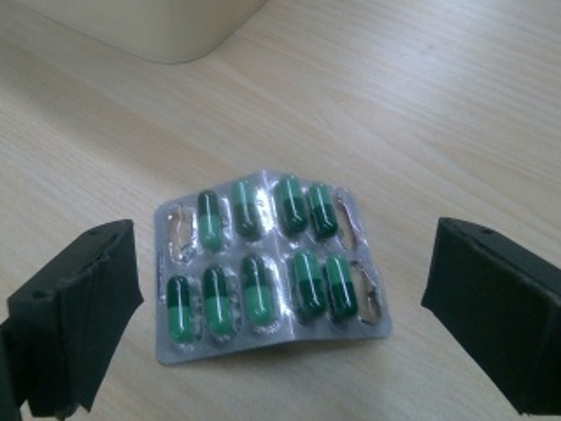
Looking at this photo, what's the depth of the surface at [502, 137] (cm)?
18.1 cm
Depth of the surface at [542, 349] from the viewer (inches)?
2.6 in
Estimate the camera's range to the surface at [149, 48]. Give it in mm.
174 mm
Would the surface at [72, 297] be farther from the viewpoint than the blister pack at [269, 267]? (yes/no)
no
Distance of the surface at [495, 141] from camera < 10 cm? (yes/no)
no
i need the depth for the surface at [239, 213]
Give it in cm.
12.2 cm
